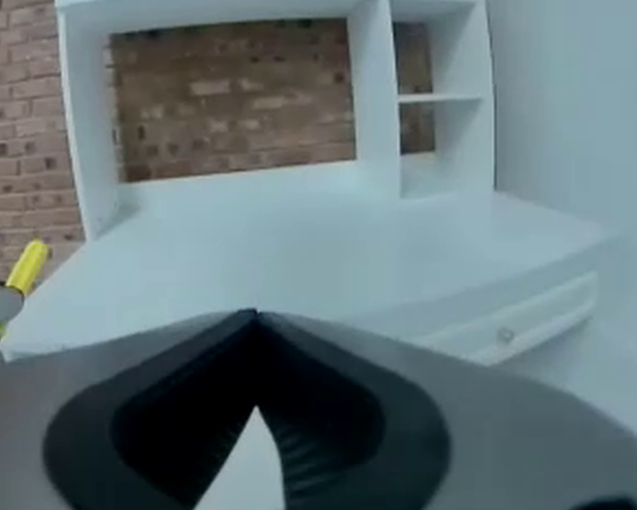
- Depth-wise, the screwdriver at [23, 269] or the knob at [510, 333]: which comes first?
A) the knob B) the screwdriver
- B
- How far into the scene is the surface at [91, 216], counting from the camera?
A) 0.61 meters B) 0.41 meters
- A
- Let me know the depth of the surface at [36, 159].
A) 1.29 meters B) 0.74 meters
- B
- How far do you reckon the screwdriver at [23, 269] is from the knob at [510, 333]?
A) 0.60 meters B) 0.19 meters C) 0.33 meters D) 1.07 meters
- A
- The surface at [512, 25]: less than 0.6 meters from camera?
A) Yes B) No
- B
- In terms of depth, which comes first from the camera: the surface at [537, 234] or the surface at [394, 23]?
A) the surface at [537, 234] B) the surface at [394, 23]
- A
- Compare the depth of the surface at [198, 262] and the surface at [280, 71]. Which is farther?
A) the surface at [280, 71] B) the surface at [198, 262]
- A
